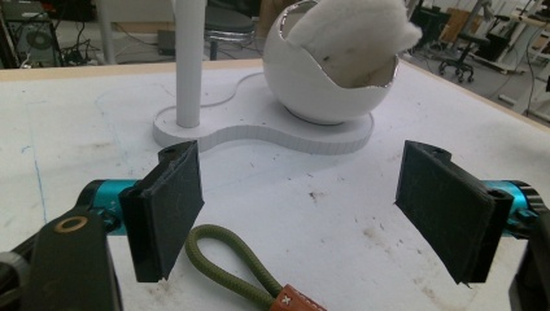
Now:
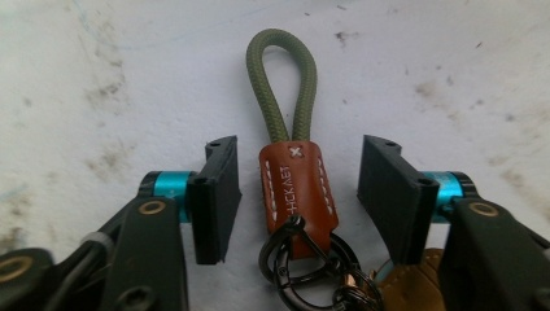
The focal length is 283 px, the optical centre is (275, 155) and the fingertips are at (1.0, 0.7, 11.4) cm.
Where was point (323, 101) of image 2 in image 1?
[309, 241]
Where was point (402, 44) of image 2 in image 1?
[350, 201]
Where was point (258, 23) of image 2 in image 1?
[257, 184]
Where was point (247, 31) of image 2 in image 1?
[250, 189]
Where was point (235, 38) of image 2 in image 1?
[243, 193]
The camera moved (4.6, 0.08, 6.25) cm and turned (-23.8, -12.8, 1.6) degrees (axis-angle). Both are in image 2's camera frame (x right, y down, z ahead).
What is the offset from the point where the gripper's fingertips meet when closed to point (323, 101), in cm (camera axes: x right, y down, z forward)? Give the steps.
In image 1: (309, 241)
Lens distortion: small
Without the rotation = (309, 241) rotated by (23.8, 12.8, -1.6) degrees = (375, 120)
Parallax in x = 375 − 323 = 52 px
Pixels from centre = 375 − 275 = 100 px
Depth = (focal length × move right − pixels from centre × move ahead) ÷ parallax = (283 × 4.6 − 100 × 6.25) ÷ 52 = (1301.8 − 625) ÷ 52 = 676.8 ÷ 52 = 13.0 cm
Right of the camera = (x − centre x) × depth ÷ focal length = (323 − 275) × 13.0 ÷ 283 = 2.2 cm
Down from the camera = (y − centre y) × depth ÷ focal length = (101 − 155) × 13.0 ÷ 283 = -2.5 cm
From the fingertips = (right, down, depth) − fingertips = (2.2, -2.5, 13.0) − (1.0, 0.7, 11.4) = (1.2, -3.2, 1.6) cm
Is that point where the fingertips would close? no
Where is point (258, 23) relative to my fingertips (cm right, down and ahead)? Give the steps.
In image 1: (257, 184)
Lens distortion: small
Without the rotation = (257, 184) rotated by (23.8, 12.8, -1.6) degrees = (321, 62)
Parallax in x = 321 − 258 = 63 px
Pixels from centre = 321 − 275 = 46 px
Depth = (focal length × move right − pixels from centre × move ahead) ÷ parallax = (283 × 4.6 − 46 × 6.25) ÷ 63 = (1301.8 − 287.5) ÷ 63 = 1014.3 ÷ 63 = 16.1 cm
Right of the camera = (x − centre x) × depth ÷ focal length = (258 − 275) × 16.1 ÷ 283 = -1.0 cm
Down from the camera = (y − centre y) × depth ÷ focal length = (23 − 155) × 16.1 ÷ 283 = -7.5 cm
From the fingertips = (right, down, depth) − fingertips = (-1.0, -7.5, 16.1) − (1.0, 0.7, 11.4) = (-2.0, -8.2, 4.7) cm
Is that point where the fingertips would close? no
